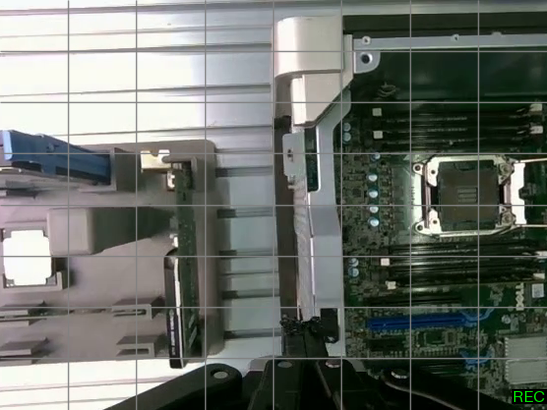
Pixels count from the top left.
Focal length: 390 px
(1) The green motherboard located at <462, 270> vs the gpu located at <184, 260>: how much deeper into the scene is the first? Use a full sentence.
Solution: The additional distance from the camera to the green motherboard located at <462, 270>, beyond the gpu located at <184, 260>, is 2.0 inches.
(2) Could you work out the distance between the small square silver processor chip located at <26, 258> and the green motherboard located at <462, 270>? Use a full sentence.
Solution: The real-world distance between the small square silver processor chip located at <26, 258> and the green motherboard located at <462, 270> is approximately 15.9 inches.
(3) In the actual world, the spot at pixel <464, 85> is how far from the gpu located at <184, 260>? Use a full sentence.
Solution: A straight line from the spot at pixel <464, 85> to the gpu located at <184, 260> would be 10.7 inches long.
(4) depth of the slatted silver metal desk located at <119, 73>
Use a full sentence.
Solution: In camera coordinates, the slatted silver metal desk located at <119, 73> has a depth of 14.9 inches.
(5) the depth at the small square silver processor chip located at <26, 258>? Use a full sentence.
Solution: From the viewpoint of this photo, the small square silver processor chip located at <26, 258> is 14.0 inches away.
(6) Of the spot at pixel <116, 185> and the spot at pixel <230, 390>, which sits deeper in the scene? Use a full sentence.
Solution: In this photo, of the spot at pixel <116, 185> and the spot at pixel <230, 390>, the more distant one is the spot at pixel <116, 185>.
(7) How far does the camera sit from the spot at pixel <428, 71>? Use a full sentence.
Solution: The range from the camera to the spot at pixel <428, 71> is 10.5 inches.
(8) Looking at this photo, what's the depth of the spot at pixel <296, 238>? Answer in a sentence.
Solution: The distance between the camera and the spot at pixel <296, 238> comes out to 13.3 inches.
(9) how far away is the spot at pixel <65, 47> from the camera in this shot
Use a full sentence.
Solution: Looking through the camera, the spot at pixel <65, 47> is about 14.9 inches away.
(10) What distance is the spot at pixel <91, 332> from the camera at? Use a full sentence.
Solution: The camera is separated from the spot at pixel <91, 332> by 14.6 inches.
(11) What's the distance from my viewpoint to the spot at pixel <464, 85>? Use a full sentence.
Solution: Looking through the camera, the spot at pixel <464, 85> is about 12.6 inches away.
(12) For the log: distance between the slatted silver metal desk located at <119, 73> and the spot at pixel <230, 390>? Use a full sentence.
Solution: In the real scene, the slatted silver metal desk located at <119, 73> and the spot at pixel <230, 390> are separated by 14.1 inches, point to point.
